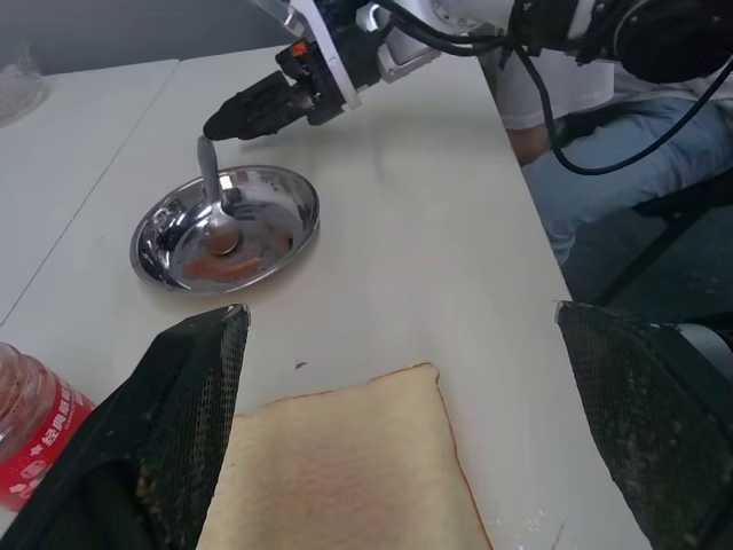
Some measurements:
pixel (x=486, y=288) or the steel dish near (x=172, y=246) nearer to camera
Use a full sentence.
Measured from the camera, the closer of pixel (x=486, y=288) and the steel dish near (x=172, y=246) is pixel (x=486, y=288).
